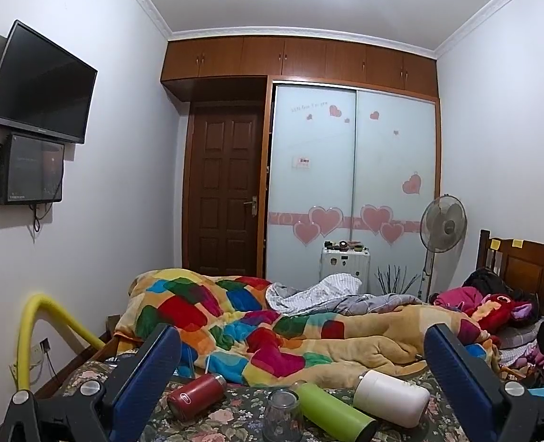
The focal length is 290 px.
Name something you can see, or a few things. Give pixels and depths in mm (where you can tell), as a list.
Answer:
- yellow pipe (24, 335)
- red bottle (197, 395): 457 mm
- green bottle (333, 412): 403 mm
- clear glass (281, 419)
- colourful quilt (283, 331)
- white bottle (391, 396): 410 mm

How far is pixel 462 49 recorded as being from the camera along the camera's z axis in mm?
1694

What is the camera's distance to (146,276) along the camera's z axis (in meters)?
1.189

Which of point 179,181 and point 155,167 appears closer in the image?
point 155,167

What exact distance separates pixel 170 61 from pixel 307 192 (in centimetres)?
178.7

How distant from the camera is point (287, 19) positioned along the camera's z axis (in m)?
2.060

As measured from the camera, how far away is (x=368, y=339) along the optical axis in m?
0.837

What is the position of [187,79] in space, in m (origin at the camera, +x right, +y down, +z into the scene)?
(-0.789, -1.286, 2.359)

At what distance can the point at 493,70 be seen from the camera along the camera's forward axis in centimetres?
134.9

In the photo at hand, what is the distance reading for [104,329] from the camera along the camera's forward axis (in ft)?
5.392

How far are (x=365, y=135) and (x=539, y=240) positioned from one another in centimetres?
162.3

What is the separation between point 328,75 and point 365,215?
49.19 inches

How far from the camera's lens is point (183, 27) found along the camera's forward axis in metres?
2.176

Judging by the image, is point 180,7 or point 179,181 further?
point 179,181

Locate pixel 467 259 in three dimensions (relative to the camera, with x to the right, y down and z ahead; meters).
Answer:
(1.416, 0.259, 1.770)

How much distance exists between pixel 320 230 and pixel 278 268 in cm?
47.3

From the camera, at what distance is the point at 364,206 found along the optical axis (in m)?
2.336

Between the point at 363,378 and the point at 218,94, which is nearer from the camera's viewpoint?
the point at 363,378
